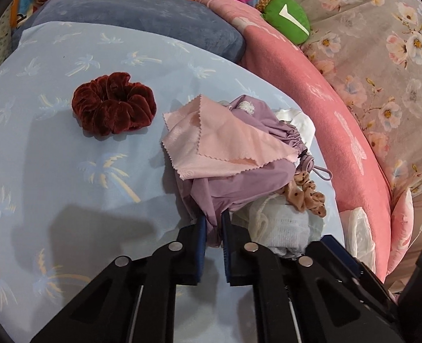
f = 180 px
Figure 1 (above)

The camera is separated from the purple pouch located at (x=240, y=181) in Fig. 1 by 12.2cm.
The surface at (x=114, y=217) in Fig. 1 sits 11.3cm from the camera.
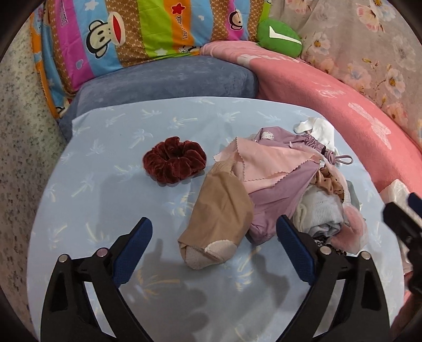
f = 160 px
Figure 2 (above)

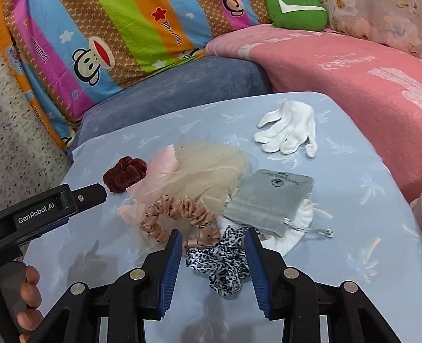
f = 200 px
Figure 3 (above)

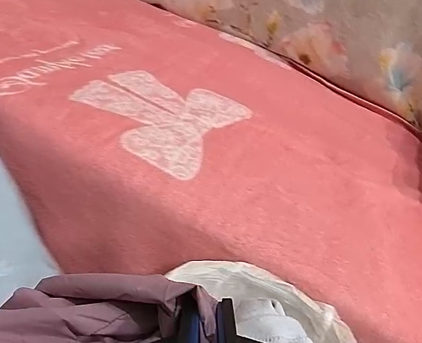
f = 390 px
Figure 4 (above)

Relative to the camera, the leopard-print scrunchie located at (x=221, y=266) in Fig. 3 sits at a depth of 15.9cm.
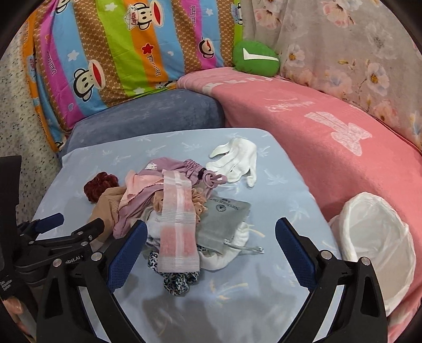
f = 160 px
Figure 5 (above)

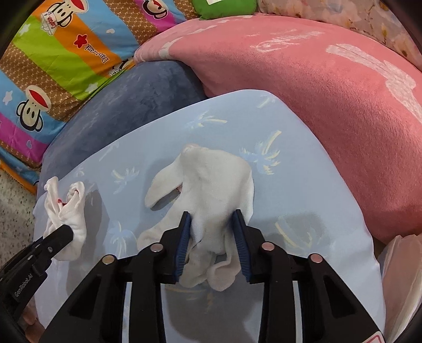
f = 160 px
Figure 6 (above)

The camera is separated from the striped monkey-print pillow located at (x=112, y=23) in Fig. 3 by 61.6cm.
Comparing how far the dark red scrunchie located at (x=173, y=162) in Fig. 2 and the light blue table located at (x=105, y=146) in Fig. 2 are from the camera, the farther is the light blue table.
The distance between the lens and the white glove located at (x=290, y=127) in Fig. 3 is 28.4cm.
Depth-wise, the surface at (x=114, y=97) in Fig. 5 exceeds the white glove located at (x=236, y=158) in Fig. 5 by 39.3cm.
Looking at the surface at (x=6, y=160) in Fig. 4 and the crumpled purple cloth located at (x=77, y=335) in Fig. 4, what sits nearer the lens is the crumpled purple cloth located at (x=77, y=335) in Fig. 4.
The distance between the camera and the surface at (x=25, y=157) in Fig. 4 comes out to 46.9cm.
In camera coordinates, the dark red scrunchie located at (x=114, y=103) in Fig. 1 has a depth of 11.7cm.
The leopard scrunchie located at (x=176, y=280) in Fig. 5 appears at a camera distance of 14.8cm.
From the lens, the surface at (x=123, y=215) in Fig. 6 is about 15.3cm away.
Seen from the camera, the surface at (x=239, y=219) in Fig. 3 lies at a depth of 19.1cm.
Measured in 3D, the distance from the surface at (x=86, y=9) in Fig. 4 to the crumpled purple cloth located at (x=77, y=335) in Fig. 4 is 88.2cm.
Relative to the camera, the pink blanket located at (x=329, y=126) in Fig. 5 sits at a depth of 36.3cm.
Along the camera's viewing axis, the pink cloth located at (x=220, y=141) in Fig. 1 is 12.8cm out.
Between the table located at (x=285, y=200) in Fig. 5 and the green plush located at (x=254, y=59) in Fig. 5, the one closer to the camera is the table.
